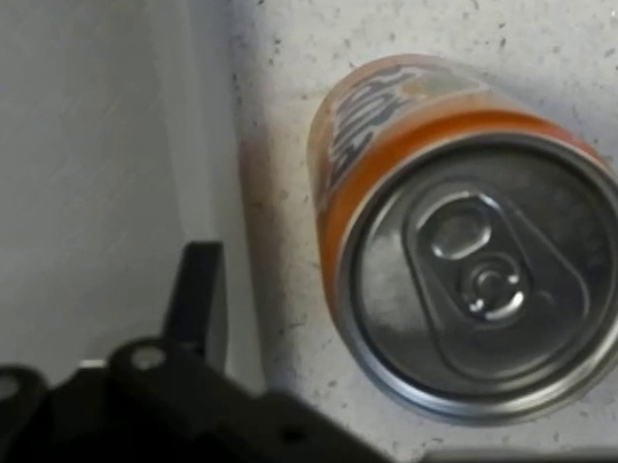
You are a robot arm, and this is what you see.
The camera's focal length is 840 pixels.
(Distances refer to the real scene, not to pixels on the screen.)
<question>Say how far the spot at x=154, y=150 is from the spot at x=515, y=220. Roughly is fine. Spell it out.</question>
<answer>One hundred twenty-six millimetres</answer>
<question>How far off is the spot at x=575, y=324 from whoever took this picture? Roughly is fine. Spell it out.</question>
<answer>One hundred forty-seven millimetres</answer>
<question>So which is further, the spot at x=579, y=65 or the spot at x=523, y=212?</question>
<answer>The spot at x=579, y=65</answer>
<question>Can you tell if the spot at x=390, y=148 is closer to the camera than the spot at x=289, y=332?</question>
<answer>Yes</answer>
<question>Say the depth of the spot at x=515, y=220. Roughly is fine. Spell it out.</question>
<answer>One hundred forty-one millimetres</answer>
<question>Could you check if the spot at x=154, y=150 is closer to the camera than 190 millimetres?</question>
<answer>No</answer>
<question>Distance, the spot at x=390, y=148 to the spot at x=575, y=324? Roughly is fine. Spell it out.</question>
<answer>Forty-four millimetres</answer>
